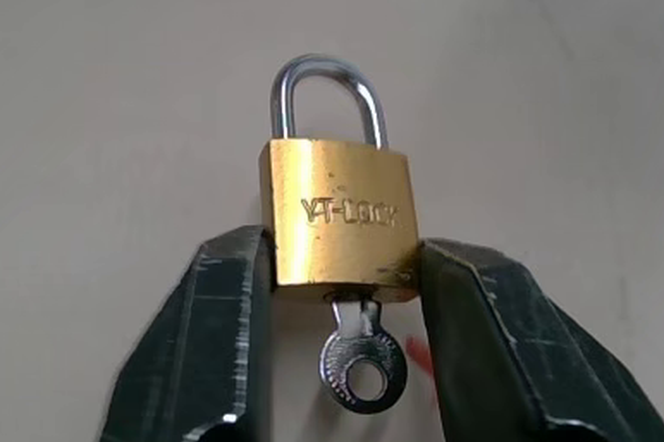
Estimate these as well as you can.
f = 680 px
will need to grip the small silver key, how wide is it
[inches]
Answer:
About 0.5 in
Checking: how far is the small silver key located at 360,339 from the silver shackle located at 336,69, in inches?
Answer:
About 2.0 in
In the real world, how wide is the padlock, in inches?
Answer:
About 1.0 in
